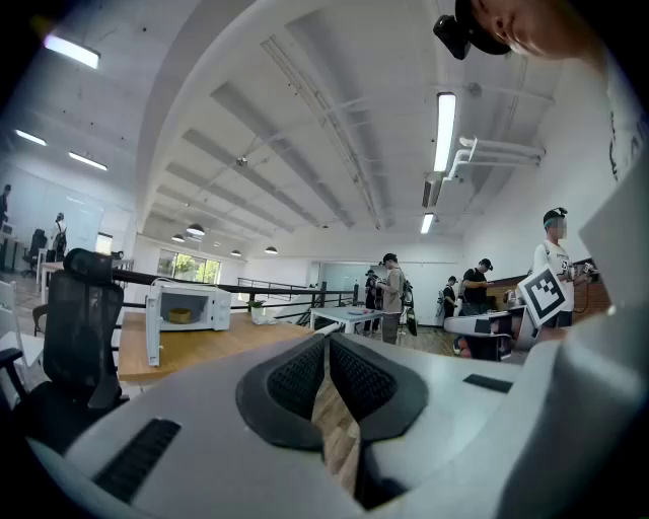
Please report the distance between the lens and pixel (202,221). Pixel (202,221) sits about 540.2 cm away.
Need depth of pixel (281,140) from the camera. The camera is 247.2 cm from pixel (281,140).
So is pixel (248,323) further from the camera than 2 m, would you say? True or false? false
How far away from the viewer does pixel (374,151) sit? It's roughly 240.0 cm from the lens.
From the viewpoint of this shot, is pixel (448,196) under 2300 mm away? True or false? false
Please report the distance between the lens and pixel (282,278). It's 631.5 cm away.
